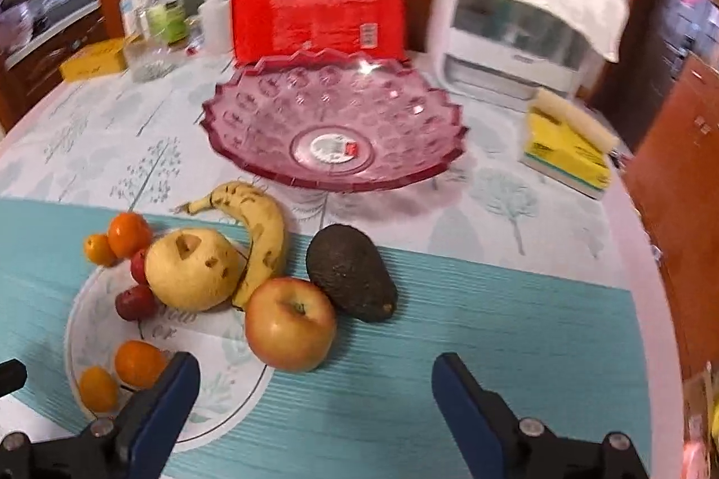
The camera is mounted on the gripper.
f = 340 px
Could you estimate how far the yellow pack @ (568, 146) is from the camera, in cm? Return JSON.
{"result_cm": 34.0}
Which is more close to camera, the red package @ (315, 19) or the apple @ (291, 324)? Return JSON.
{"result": "apple"}
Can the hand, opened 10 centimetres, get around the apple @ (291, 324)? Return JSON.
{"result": true}
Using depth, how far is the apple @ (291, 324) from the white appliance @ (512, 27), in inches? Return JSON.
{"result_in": 20.1}
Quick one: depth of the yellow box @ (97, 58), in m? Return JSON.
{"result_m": 0.514}
